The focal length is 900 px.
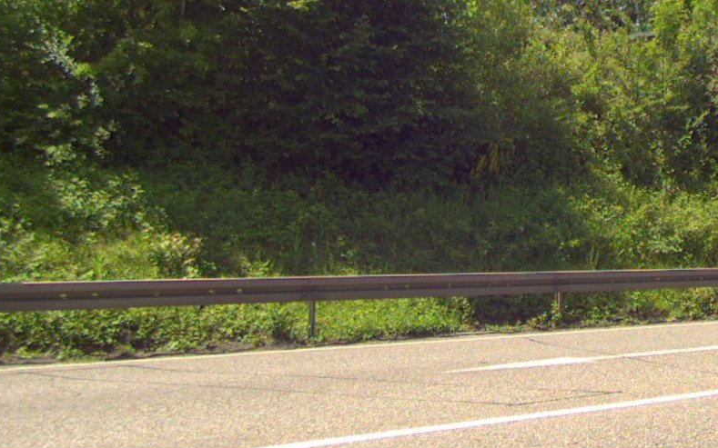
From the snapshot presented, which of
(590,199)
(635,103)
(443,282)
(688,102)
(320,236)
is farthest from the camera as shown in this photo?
(688,102)

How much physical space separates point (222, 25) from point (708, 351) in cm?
908

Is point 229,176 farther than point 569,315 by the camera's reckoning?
Yes

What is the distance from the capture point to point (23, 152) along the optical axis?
14.3m

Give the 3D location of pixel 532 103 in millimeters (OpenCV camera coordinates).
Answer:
(3766, -2503, 18997)

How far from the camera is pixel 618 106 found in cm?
2033

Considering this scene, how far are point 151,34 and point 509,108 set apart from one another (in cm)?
820

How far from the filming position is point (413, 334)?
11.3 meters

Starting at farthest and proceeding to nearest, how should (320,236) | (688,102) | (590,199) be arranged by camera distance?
(688,102), (590,199), (320,236)

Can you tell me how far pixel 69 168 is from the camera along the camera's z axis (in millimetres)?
13618

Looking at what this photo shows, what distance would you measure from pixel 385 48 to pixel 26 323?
289 inches

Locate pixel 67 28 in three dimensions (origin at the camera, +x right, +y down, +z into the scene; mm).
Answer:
(-4497, -2954, 14543)

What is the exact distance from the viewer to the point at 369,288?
11959 mm

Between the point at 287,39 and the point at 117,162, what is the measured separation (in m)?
3.31

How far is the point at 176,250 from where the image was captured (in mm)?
12819

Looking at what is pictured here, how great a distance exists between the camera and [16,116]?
46.4 feet

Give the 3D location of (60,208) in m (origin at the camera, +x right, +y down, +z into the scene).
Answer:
(-4.06, -0.21, 12.90)

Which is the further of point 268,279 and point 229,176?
point 229,176

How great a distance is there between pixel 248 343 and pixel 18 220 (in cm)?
394

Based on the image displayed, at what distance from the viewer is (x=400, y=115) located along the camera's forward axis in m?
15.7

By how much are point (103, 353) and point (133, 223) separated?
3.28m

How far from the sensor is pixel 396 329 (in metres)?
12.1

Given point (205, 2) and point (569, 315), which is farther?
point (205, 2)
